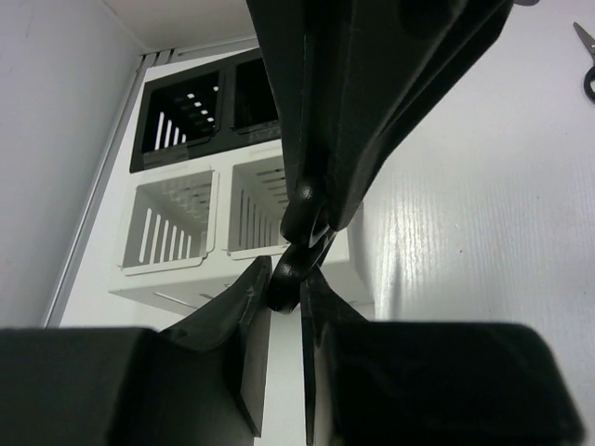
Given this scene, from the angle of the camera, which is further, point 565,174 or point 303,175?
point 565,174

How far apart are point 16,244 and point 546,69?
2.149 feet

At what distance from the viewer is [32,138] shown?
1.581ft

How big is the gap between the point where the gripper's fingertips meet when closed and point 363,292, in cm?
16.7

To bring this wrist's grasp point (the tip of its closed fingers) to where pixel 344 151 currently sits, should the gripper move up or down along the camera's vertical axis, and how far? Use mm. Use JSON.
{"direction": "up", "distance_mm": 35}

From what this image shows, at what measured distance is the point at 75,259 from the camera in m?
0.492

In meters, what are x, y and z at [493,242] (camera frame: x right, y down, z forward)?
(0.175, 0.014, 0.326)

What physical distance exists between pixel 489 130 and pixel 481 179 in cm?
5.8

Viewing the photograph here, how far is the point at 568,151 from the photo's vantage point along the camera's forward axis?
0.336m

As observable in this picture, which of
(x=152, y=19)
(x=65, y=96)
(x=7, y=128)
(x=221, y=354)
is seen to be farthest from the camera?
(x=152, y=19)

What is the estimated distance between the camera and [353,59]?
6.9 cm

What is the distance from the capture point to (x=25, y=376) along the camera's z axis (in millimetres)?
32

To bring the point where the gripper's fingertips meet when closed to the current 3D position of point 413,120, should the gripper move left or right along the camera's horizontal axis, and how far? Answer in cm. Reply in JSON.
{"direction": "right", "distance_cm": 3.8}

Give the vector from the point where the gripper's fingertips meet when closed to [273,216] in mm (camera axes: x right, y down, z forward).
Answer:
(-20, -27, 210)

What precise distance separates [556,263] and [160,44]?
26.82 inches

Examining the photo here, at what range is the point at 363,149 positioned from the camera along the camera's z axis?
0.086 m

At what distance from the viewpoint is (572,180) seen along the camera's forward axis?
32.6 centimetres

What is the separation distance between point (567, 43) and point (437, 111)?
0.490 ft

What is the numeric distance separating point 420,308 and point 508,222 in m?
0.112

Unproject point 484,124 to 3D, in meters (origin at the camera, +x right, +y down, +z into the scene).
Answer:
(0.191, -0.107, 0.373)

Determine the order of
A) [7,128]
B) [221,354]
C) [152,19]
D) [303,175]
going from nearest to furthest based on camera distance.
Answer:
[221,354] < [303,175] < [7,128] < [152,19]

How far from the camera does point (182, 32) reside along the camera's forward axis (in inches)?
24.51

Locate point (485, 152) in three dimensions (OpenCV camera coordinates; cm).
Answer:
(18.6, -7.5, 36.1)

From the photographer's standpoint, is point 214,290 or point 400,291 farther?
point 400,291

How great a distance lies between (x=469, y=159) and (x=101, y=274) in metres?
0.445

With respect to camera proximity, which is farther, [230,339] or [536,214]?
[536,214]

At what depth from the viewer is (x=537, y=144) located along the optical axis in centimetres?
34.8
